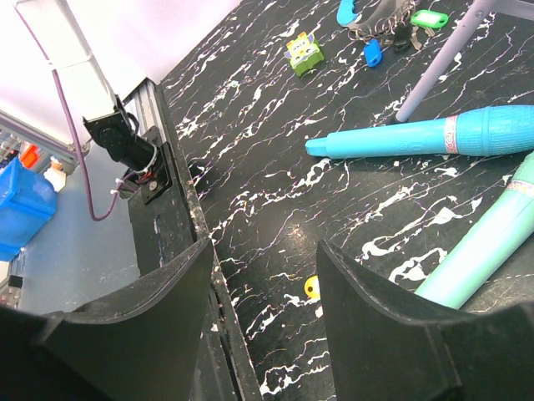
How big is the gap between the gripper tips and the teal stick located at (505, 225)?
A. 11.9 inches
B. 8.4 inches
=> B.
